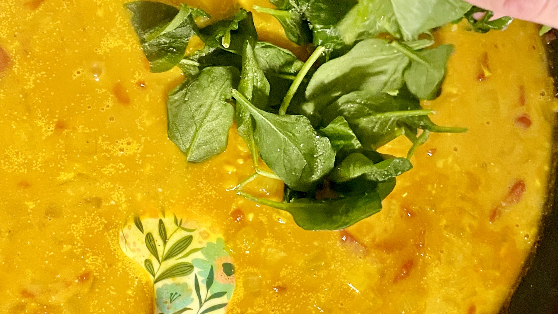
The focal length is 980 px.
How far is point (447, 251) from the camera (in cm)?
39.5
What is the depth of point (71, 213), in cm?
37.4
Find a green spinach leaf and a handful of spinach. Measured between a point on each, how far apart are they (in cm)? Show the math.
Green spinach leaf: pixel (332, 207), depth ≈ 34.8 cm
Handful of spinach: pixel (290, 90), depth ≈ 35.6 cm
Offset across the image ≈ 4.4 cm
Depth offset = 35.6 - 34.8 = 0.8 cm
Distance = √(offset across the image² + depth offset²) = √(4.4² + 0.8²) = 4.5 cm
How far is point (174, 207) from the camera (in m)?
0.378
